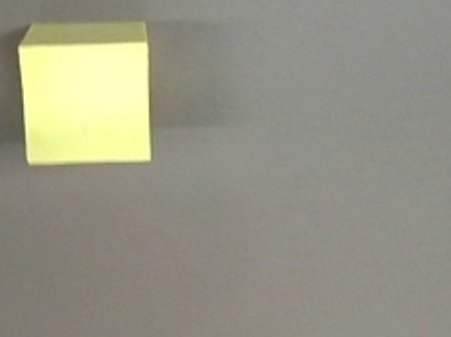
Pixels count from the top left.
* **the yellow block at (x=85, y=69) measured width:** 59 mm.
